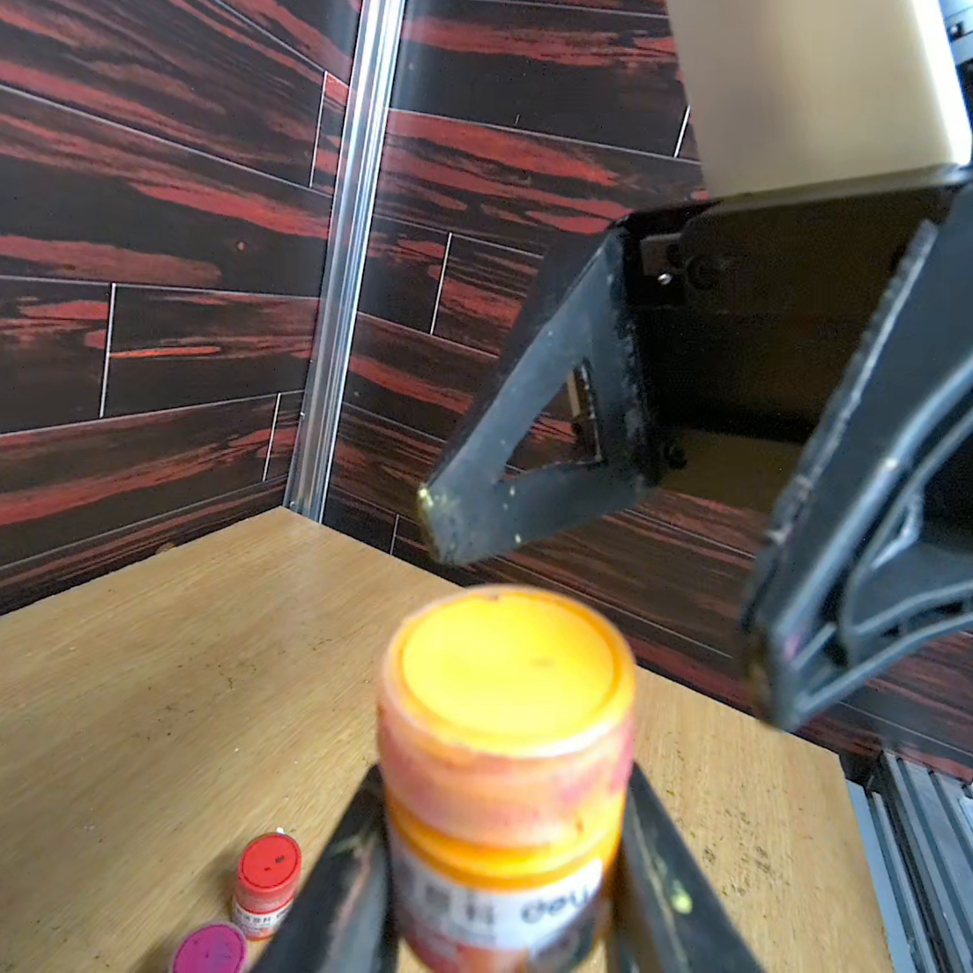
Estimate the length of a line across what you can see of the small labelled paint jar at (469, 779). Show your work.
Actual size ≈ 2.8 cm
Opposite edges: (383, 779), (627, 779)
Apparent size = 627 − 383 = 244 px
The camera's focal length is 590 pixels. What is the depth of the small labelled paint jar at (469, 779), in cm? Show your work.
Depth = focal length × actual size / apparent size = 590 × 2.8 / 244 = 6.8 cm
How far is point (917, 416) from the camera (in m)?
0.081
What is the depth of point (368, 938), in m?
0.070
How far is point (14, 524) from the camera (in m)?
0.468
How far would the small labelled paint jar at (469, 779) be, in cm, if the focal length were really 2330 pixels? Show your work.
Depth = focal length × actual size / apparent size = 2330 × 2.8 / 244 = 26.7 cm
